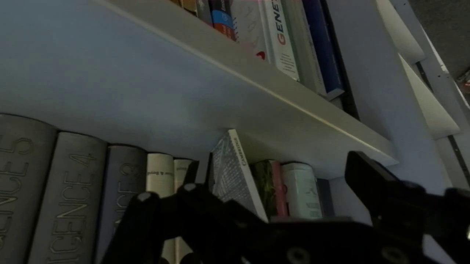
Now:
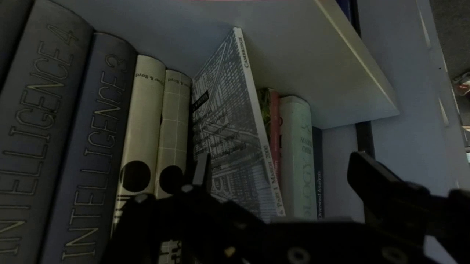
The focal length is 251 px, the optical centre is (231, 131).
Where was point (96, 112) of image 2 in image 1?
[116, 222]
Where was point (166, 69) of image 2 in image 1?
[173, 159]
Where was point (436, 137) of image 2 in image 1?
[439, 184]
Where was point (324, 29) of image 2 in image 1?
[308, 121]
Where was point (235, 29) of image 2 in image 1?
[230, 131]
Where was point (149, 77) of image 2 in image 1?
[159, 172]
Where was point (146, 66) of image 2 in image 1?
[156, 163]
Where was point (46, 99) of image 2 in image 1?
[73, 223]
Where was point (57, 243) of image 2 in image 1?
out of view
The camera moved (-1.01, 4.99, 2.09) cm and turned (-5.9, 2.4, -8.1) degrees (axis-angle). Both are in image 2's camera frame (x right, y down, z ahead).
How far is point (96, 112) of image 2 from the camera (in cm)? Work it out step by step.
In image 1: (116, 222)
Lens distortion: small
Without the rotation = (116, 222) rotated by (5.9, -2.4, 8.1) degrees = (97, 178)
Disparity in y = 178 - 112 = 66 px
Pixels from centre = 178 - 131 = 47 px
Depth = (focal length * move down - pixels from centre * move ahead) / disparity = (251 * 4.99 - 47 * 2.09) / 66 = (1252.49 - 98.23) / 66 = 1154.26 / 66 = 17.5 cm
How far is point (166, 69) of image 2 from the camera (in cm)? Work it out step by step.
In image 1: (173, 159)
Lens distortion: small
Without the rotation = (173, 159) rotated by (5.9, -2.4, 8.1) degrees = (161, 124)
Disparity in y = 124 - 69 = 55 px
Pixels from centre = 124 - 131 = -7 px
Depth = (focal length * move down - pixels from centre * move ahead) / disparity = (251 * 4.99 - (-7) * 2.09) / 55 = (1252.49 - (-14.63)) / 55 = 1267.12 / 55 = 23.0 cm
